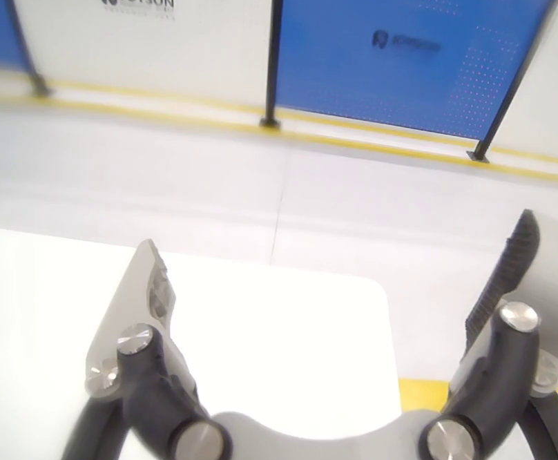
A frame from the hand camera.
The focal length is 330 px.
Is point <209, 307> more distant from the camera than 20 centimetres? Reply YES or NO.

YES

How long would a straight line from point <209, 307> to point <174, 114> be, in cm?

191.3 centimetres

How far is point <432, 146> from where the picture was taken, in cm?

Roughly 203.8 centimetres from the viewpoint.

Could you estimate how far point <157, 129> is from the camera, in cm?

Roughly 197.6 centimetres.

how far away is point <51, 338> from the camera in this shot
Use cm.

Roughly 40.6 centimetres.

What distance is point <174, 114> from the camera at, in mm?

The camera is 2100 millimetres from point <174, 114>.

